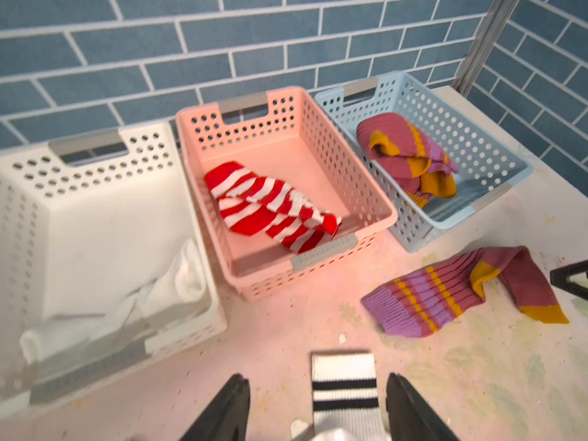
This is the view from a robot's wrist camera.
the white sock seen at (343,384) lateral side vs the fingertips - right
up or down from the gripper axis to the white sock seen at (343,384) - down
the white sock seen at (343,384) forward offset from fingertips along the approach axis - 114mm
